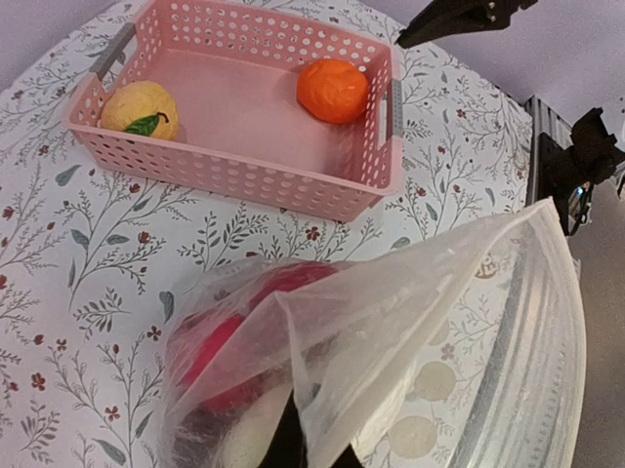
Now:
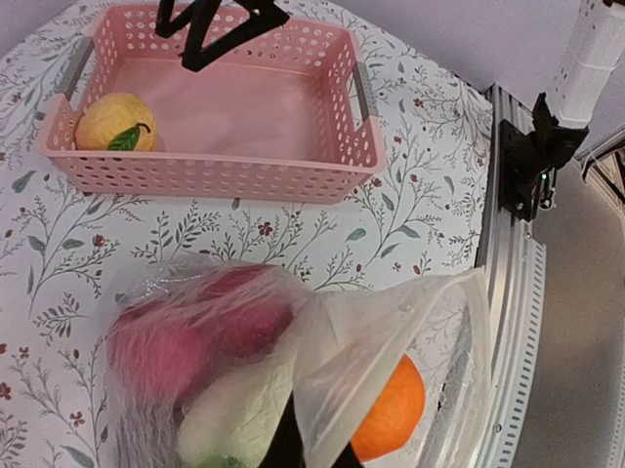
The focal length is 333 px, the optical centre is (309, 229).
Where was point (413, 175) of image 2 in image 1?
[456, 186]
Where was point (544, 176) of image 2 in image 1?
[580, 191]
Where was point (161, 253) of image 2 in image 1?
[208, 253]
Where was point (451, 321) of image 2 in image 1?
[488, 332]
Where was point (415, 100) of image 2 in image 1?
[458, 111]
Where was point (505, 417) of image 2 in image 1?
[533, 432]
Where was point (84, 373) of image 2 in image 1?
[123, 368]
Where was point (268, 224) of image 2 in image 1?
[315, 229]
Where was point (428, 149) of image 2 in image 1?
[470, 160]
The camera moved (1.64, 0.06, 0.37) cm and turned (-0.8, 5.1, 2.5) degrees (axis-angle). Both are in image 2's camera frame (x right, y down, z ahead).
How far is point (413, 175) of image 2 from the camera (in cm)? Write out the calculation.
Match in image 1: (456, 186)
Lens distortion: too large to triangulate
Estimated depth ≈ 39.6 cm
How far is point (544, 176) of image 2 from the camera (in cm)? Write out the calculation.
Match in image 1: (580, 191)
Lens distortion: too large to triangulate
Estimated depth ≈ 48.7 cm
